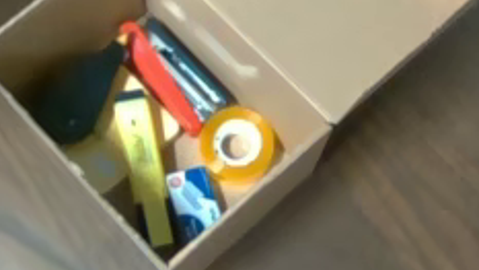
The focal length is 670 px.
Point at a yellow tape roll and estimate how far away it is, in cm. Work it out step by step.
Pixel: (237, 141)
Edges: (237, 106), (237, 182)
Span in the image = 182 - 106 = 76 px
Physical span ~ 5.8 cm
Depth = focal length * physical span / span in the image = 670 * 5.8 / 76 = 51.1 cm
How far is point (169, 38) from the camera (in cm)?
51.6
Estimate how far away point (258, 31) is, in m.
0.427
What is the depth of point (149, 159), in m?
0.481
